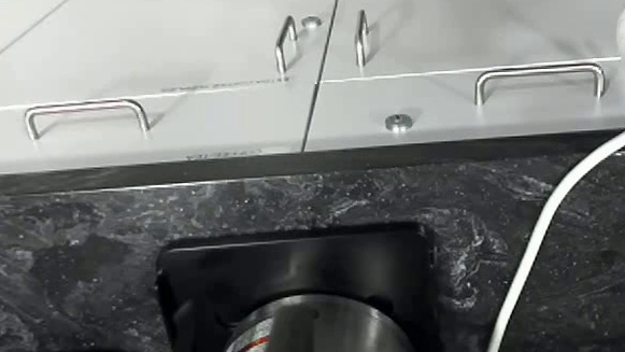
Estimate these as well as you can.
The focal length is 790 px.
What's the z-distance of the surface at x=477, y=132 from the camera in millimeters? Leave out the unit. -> 641
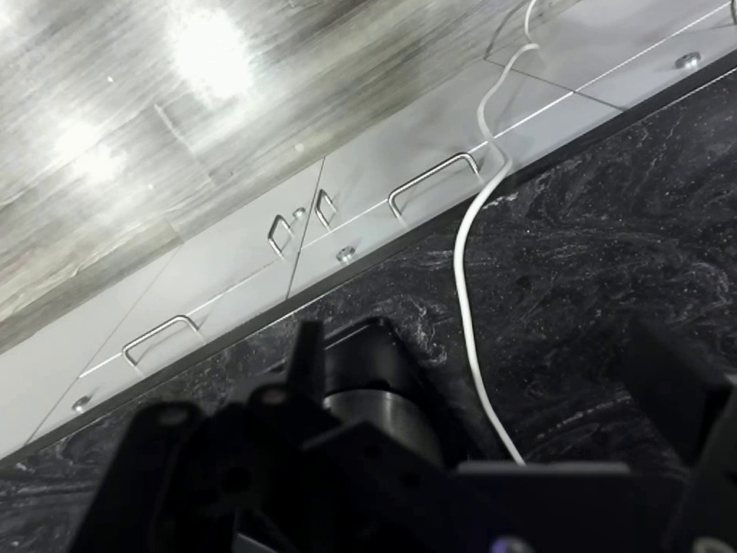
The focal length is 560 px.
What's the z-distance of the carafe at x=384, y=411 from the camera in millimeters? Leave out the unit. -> 561
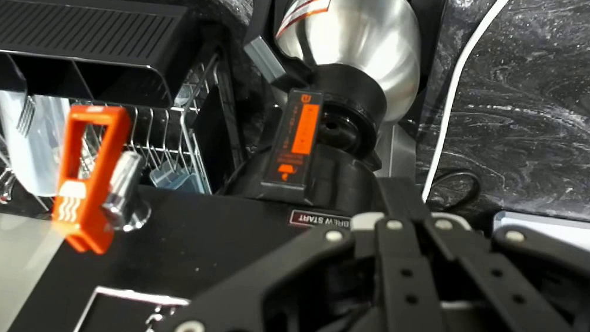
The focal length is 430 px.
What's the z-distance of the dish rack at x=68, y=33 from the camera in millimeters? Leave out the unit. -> 452
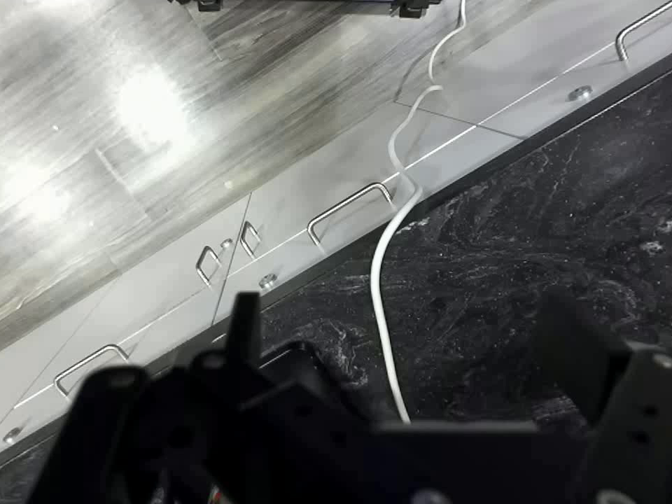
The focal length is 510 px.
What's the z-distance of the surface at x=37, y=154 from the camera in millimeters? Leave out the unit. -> 1331
